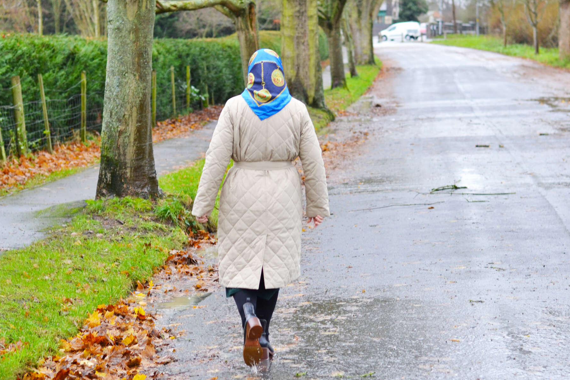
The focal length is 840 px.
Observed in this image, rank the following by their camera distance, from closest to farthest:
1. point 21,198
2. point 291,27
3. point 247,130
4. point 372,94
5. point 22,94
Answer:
point 247,130 → point 21,198 → point 22,94 → point 291,27 → point 372,94

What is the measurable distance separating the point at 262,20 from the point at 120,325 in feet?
171

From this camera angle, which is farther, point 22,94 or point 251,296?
point 22,94

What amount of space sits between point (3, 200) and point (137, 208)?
8.11 feet

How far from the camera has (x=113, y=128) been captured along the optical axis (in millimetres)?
10045

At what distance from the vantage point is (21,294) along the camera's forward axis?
674cm

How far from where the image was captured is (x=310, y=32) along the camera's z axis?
24.8 meters

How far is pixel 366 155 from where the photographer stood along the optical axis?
53.4 ft

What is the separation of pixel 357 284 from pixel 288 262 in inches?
82.8

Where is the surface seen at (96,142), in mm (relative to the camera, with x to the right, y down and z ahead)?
(-4126, -1041, 18447)

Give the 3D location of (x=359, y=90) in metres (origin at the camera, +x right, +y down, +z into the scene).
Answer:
(2.94, -3.90, 33.19)

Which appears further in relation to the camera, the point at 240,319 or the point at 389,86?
the point at 389,86

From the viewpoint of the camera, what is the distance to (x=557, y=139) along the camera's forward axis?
668 inches

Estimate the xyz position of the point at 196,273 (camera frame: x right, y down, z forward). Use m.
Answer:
(-0.86, 0.82, 8.17)

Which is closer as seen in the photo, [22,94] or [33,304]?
[33,304]

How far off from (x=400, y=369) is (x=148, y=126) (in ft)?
19.4

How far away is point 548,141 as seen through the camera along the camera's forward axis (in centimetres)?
1685

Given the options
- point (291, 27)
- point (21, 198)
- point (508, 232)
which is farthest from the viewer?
point (291, 27)

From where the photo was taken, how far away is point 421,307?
255 inches

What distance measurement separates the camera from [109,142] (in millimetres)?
10067

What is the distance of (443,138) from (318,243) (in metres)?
9.48

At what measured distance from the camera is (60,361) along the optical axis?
552cm

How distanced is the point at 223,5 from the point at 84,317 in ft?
40.5
